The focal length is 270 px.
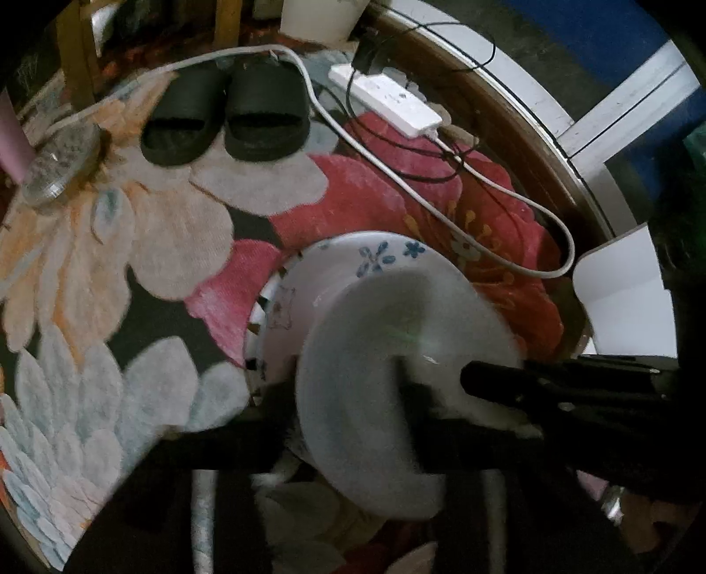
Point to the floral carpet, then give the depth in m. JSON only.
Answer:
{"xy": [133, 247], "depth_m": 0.190}

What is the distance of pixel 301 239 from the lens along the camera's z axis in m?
0.243

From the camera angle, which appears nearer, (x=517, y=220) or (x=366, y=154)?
(x=366, y=154)

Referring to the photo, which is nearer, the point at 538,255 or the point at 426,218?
the point at 426,218

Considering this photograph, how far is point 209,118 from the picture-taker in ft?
0.704

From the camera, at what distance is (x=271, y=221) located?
239 mm

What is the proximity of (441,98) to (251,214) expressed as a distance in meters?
0.449

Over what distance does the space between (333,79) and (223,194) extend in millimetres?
267

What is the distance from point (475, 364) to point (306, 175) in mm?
240

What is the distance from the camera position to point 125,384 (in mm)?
159

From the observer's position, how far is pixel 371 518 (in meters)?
0.179

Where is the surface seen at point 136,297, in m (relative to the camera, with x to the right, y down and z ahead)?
(-0.187, 0.002, 0.181)

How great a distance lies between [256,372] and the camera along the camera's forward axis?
165mm

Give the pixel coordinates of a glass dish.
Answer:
(57, 163)

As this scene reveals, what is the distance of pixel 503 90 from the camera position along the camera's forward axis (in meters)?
0.330

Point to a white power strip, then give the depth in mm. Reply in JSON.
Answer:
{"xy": [388, 99], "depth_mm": 315}

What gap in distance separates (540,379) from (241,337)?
204 mm

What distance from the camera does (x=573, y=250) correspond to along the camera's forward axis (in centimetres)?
22.6

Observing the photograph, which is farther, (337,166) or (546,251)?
(546,251)

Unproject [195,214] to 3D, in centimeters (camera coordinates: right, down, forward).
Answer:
(-14.7, -7.5, 21.8)
